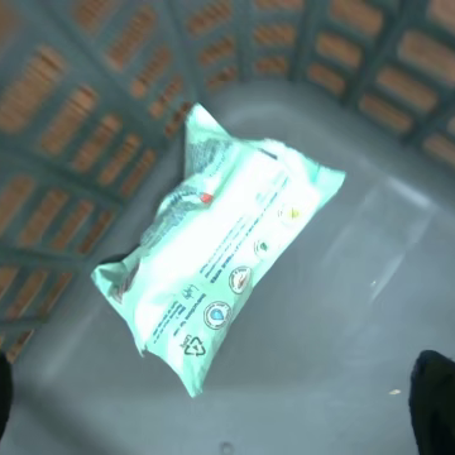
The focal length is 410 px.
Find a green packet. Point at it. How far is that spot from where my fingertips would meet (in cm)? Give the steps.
Where the fingertips would meet: pixel (200, 374), depth ≈ 9.5 cm
Green packet: pixel (252, 191), depth ≈ 19.4 cm
Ahead = object depth - fingertip depth = 19.4 - 9.5 = 9.9 cm
Right of the fingertips ≈ 2.3 cm
Down from the fingertips ≈ -5.1 cm
Distance = sqrt(ahead^2 + right^2 + down^2) = sqrt(9.9^2 + 2.3^2 + (-5.1)^2) = 11.4 cm
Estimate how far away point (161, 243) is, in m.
0.192
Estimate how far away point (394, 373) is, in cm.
20.5
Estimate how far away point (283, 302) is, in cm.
21.5
